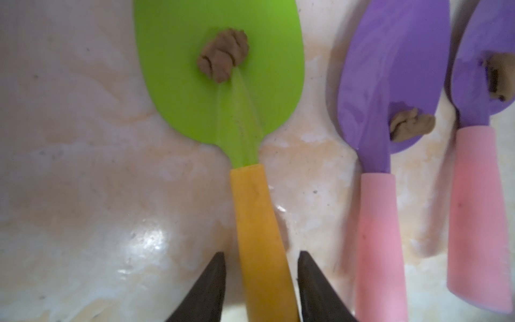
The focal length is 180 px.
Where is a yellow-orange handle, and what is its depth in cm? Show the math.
Location: (259, 223)
Endpoints: (238, 248), (282, 242)
Size in the image = √((282 - 238)² + (248 - 242)²) = 44 px
True size ≈ 1.9 cm
Distance from the camera = focal length · true size / size in the image = 180 · 1.9 / 44 = 7.8 cm
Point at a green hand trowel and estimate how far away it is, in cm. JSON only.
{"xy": [217, 92], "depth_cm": 8.7}
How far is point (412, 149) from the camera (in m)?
0.123
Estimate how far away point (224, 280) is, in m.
0.095
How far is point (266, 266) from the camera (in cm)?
7.4
